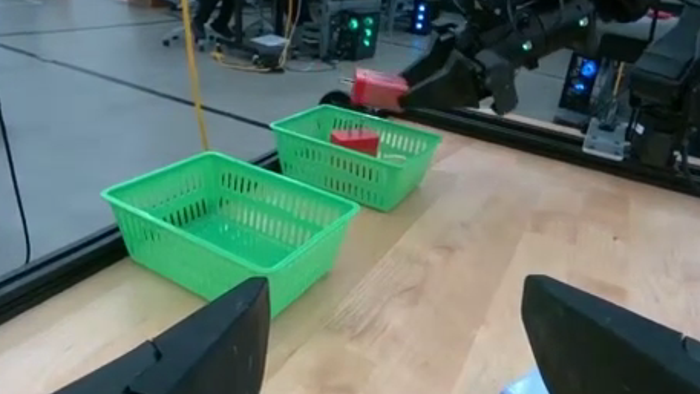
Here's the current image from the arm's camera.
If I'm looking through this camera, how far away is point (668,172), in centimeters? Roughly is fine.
approx. 61 cm

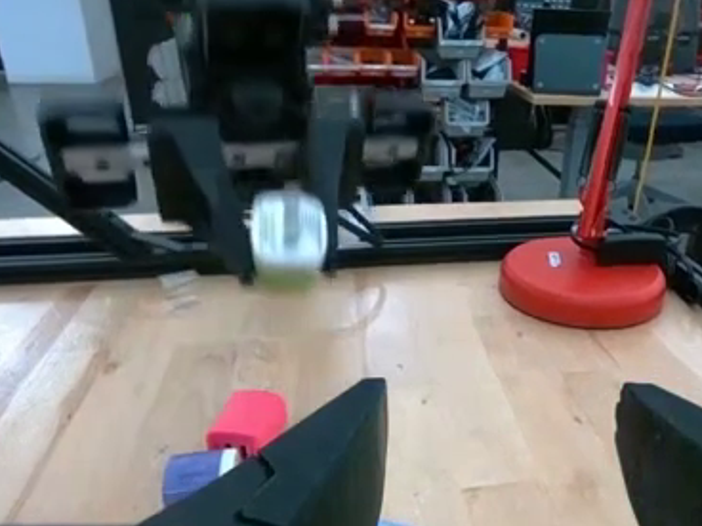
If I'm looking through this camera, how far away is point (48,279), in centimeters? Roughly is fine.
approx. 60 cm

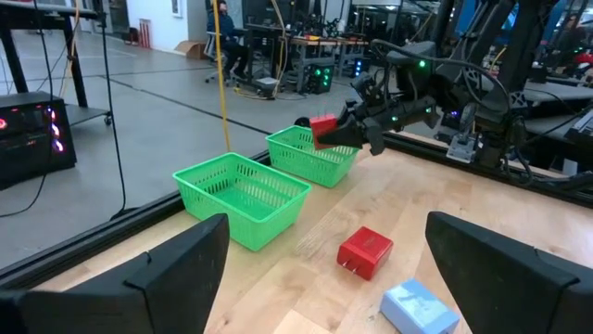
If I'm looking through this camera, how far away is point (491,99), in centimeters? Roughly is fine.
approx. 60 cm

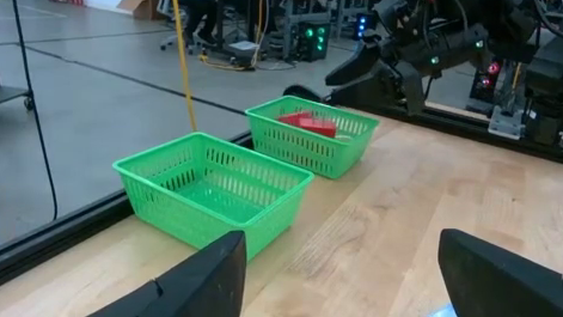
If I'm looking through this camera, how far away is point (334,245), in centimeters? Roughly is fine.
approx. 36 cm

